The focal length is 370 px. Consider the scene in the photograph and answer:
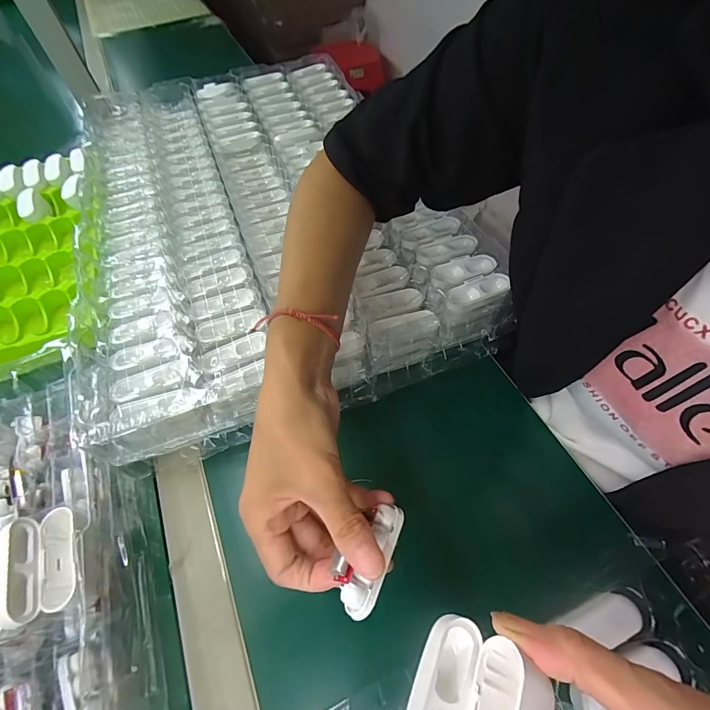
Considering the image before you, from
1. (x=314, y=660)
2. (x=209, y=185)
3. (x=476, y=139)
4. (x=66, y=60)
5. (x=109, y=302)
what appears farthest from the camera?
(x=66, y=60)

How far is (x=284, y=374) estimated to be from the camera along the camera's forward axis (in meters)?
0.222

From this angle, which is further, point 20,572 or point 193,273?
point 193,273

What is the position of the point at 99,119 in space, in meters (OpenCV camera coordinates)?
(-0.382, -0.353, 0.554)

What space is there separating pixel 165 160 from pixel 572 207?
1.761 ft

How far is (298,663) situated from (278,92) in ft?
2.368

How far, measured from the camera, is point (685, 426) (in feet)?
0.696

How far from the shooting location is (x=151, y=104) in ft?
1.903

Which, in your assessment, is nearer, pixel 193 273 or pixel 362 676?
pixel 362 676

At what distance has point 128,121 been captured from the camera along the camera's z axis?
56.5 cm

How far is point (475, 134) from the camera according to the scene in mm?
237

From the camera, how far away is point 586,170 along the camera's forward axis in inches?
7.01

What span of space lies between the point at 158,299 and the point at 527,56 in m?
0.348

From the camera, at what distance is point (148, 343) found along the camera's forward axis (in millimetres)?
338

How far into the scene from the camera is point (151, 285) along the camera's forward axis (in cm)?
37.5

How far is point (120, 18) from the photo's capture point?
3.468 feet

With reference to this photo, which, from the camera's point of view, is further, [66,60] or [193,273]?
[66,60]

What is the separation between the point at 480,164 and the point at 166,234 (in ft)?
1.115

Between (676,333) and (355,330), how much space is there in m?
0.222

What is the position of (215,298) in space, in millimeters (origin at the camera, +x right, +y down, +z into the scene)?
(-137, -56, 365)

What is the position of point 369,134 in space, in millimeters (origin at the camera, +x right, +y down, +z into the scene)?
(11, -165, 276)

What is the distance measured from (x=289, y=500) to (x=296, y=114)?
561mm

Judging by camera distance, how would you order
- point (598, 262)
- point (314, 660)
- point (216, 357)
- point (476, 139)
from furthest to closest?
point (216, 357), point (314, 660), point (476, 139), point (598, 262)
